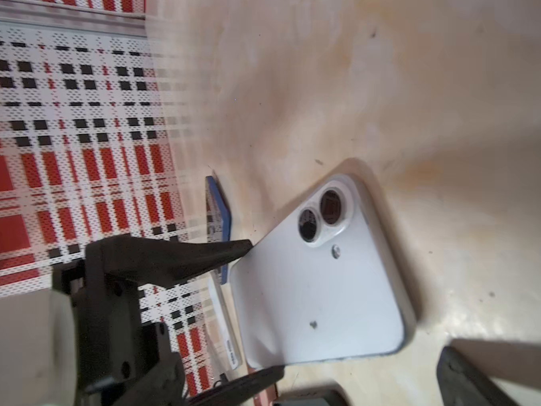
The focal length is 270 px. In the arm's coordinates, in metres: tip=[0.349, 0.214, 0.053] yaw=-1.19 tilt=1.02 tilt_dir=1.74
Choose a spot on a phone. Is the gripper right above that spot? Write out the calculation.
Phone: at (317, 286)
Going straight down, the gripper lands at: (367, 335)
Offset right in the image ~ -0.031 m
Offset up in the image ~ 0.007 m
Image right, in the arm's axes = (cos(yaw), sin(yaw)) = (cos(-1.19), sin(-1.19)) = (0.372, -0.928)
Image up, in the arm's axes = (-sin(yaw), cos(yaw)) = (0.928, 0.372)
Move = offset right * image right + offset up * image up = -0.031 * (0.372, -0.928) + 0.007 * (0.928, 0.372) = (-0.005, 0.031) m
Target = tip + move = (0.349, 0.214) + (-0.005, 0.031) = (0.344, 0.245) m
Distance to move = sqrt((-0.005)**2 + 0.031**2) = 0.031 m
Lined up (within 0.02 m)? 0.031 >= 0.02, so no
